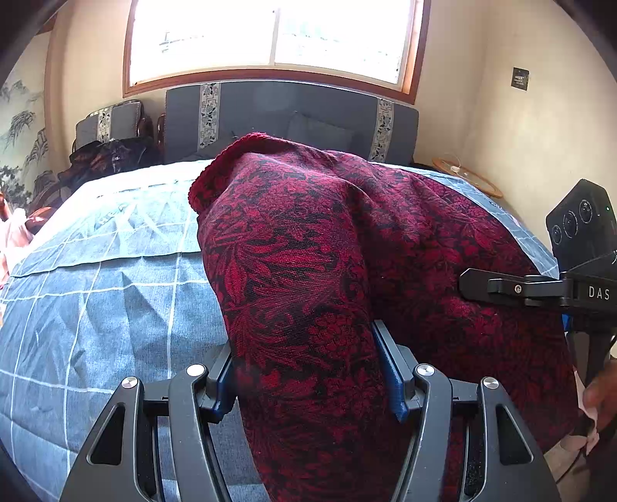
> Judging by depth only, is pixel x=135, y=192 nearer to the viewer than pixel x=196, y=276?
Nope
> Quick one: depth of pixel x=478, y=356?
11.4 cm
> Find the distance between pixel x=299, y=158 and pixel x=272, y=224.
9.4 cm
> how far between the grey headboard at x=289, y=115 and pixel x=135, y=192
102.8 cm
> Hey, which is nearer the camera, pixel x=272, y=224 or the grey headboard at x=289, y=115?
Pixel x=272, y=224
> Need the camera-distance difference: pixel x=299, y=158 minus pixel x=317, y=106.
-94.5 cm
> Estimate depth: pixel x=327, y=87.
107.7 cm
